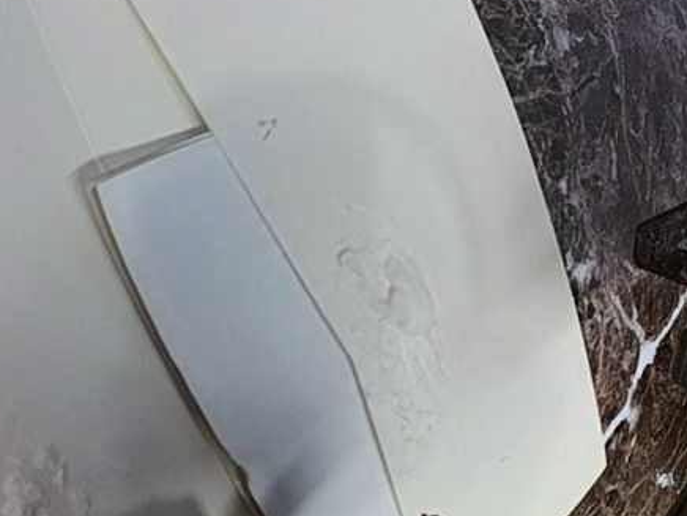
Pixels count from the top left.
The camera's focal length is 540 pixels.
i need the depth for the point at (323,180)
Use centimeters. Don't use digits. Eleven centimetres.
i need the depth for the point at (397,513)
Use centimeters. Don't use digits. Thirteen centimetres.
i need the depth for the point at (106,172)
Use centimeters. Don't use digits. Nine centimetres.
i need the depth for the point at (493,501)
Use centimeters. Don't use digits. Fifteen centimetres.
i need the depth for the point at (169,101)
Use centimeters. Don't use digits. Ten centimetres.
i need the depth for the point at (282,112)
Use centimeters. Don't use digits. Eleven centimetres.
